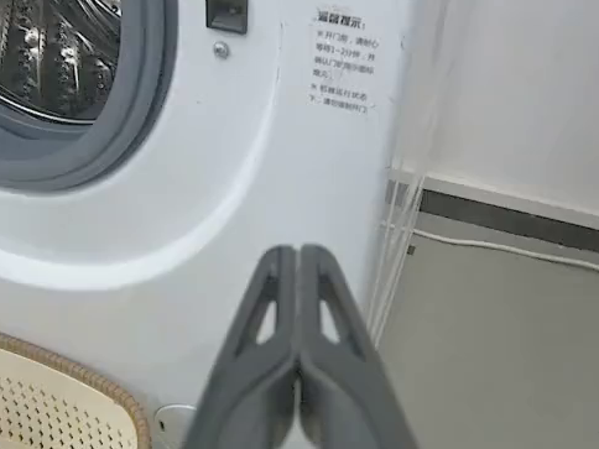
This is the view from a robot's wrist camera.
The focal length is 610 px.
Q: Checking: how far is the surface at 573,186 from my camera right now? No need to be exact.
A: 34 in
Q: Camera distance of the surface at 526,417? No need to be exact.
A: 28 in
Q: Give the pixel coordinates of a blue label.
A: I don't see a blue label.
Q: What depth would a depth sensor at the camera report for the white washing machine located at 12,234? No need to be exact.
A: 20 in
